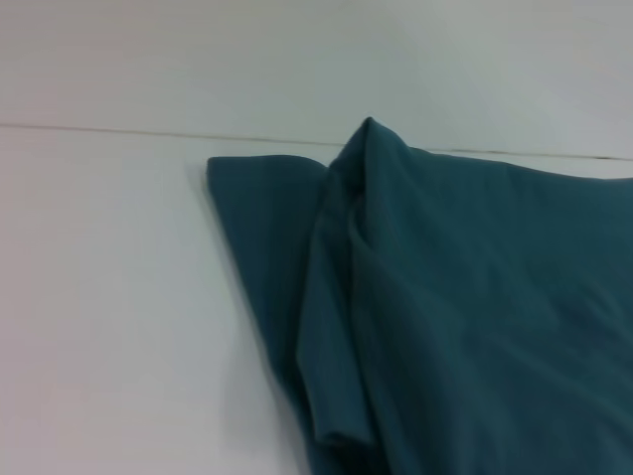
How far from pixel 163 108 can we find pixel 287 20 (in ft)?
0.573

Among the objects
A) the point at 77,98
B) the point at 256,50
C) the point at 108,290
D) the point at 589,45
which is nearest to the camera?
the point at 108,290

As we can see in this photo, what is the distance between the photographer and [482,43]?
1.893 ft

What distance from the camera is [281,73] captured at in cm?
41.4

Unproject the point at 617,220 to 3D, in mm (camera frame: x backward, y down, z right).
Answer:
(-406, -11, 196)

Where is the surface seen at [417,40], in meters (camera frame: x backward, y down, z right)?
(-0.532, -0.169, 0.086)

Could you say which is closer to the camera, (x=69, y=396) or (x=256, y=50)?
(x=69, y=396)

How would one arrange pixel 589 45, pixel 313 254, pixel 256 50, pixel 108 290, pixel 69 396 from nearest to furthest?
pixel 69 396 < pixel 108 290 < pixel 313 254 < pixel 256 50 < pixel 589 45

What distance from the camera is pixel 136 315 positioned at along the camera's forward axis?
0.240 m

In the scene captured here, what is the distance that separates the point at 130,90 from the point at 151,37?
0.064 meters

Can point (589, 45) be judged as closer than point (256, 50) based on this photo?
No

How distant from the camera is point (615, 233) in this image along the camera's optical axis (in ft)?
1.284

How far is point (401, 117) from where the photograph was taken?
1.394ft

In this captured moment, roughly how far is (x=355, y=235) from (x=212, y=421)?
4.49 inches

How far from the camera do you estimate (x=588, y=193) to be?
41.8cm

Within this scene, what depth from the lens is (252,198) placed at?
307mm

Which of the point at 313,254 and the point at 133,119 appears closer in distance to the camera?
the point at 313,254

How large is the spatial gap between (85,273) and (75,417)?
6.4 centimetres

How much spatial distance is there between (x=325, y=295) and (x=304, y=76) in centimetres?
20.6

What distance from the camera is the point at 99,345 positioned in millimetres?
225

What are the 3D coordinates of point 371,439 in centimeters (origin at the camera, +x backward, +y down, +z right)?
(-22.7, 7.5, 2.0)

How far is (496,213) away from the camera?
0.366 meters

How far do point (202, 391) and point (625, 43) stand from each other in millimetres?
706
